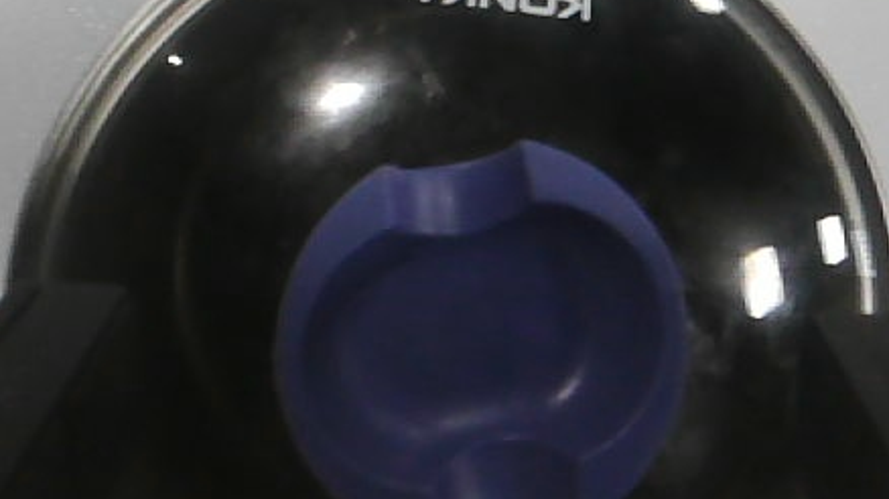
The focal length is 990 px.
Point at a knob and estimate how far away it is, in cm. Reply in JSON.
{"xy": [471, 364], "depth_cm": 14.8}
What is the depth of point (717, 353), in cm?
18.8
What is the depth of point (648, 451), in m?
0.146
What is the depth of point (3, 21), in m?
0.280
